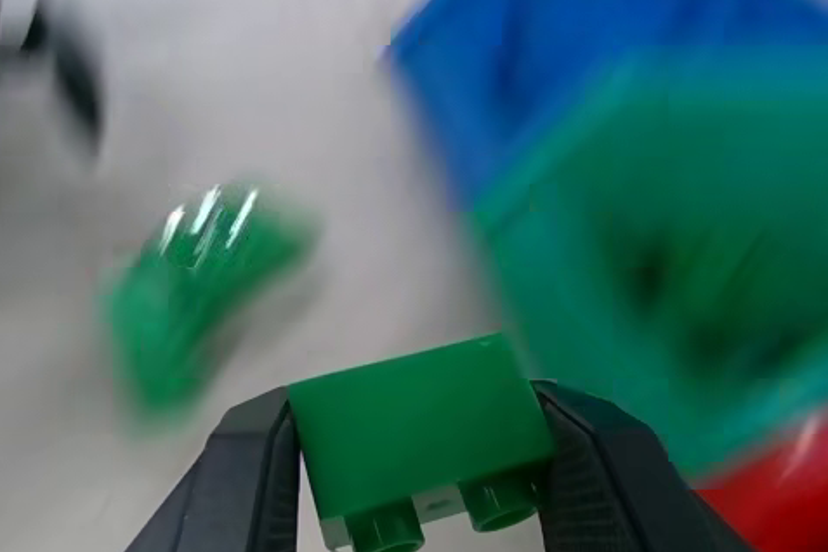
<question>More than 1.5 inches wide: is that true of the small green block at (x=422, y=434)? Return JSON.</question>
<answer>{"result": false}</answer>
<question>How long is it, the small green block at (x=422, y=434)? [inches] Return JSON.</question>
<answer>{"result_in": 1.2}</answer>
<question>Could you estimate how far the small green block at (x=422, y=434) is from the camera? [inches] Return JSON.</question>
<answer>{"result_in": 3.4}</answer>
